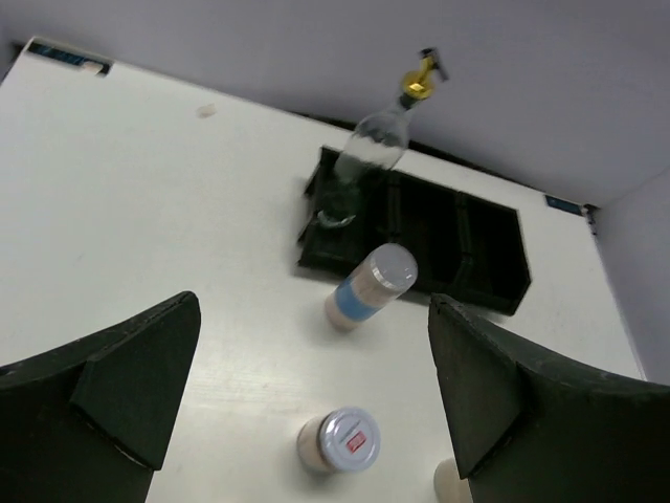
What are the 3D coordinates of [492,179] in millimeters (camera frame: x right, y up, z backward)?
(342, 156, -848)

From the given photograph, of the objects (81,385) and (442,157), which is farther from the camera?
(442,157)

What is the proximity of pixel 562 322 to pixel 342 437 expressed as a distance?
1.717 feet

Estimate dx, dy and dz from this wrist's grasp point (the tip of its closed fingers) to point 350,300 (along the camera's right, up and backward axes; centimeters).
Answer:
(3.4, -3.8, -35.8)

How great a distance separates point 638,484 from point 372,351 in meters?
0.526

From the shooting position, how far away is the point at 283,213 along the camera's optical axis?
0.623m

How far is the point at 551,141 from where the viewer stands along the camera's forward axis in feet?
2.638

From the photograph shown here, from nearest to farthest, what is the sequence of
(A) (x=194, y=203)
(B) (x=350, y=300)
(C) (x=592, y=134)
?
(B) (x=350, y=300) → (A) (x=194, y=203) → (C) (x=592, y=134)

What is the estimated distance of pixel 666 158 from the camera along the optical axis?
80.7 centimetres

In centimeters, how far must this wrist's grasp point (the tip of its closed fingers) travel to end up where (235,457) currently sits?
37.7

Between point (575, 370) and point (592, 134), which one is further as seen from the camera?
point (592, 134)

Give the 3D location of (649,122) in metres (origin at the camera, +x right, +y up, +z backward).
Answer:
(0.589, 0.243, -0.743)

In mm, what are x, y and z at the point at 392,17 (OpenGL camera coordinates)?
(98, 360, -618)

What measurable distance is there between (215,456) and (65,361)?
41.7cm

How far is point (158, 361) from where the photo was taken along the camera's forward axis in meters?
0.113

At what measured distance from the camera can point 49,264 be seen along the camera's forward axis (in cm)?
47.5

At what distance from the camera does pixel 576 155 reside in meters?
0.826

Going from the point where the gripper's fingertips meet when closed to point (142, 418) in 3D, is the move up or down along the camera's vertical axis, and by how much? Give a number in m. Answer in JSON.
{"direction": "down", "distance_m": 0.025}

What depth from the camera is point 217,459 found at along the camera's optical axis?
0.443m

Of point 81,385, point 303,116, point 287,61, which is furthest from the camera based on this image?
point 303,116

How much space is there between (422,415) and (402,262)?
22.8 centimetres

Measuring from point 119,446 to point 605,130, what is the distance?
92.7 centimetres

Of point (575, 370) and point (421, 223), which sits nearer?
point (575, 370)

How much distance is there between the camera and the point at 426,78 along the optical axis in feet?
1.412

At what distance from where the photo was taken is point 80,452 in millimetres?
78

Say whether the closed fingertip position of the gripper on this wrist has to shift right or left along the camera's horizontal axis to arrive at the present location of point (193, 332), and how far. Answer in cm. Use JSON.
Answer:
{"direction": "left", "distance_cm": 4.1}

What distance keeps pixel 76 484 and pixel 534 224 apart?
2.916ft
